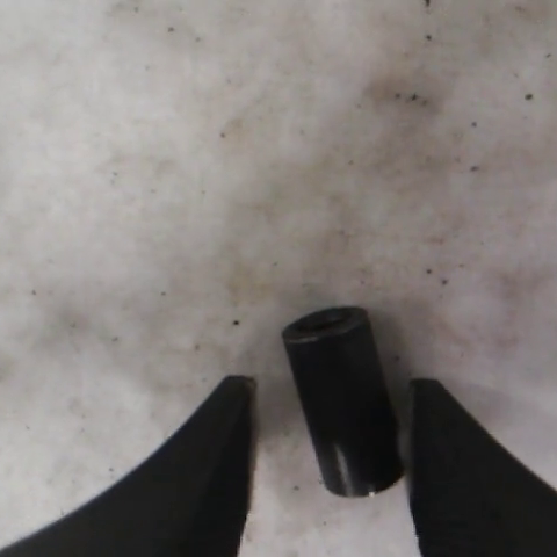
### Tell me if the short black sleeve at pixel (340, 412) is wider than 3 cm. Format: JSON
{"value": false}

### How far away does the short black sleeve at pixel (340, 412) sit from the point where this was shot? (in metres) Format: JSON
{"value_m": 0.111}

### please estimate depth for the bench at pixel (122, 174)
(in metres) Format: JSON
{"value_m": 0.118}

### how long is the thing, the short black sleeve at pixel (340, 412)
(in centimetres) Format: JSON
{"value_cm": 3.6}

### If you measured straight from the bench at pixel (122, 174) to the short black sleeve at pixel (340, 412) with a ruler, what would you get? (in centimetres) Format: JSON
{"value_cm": 6.5}

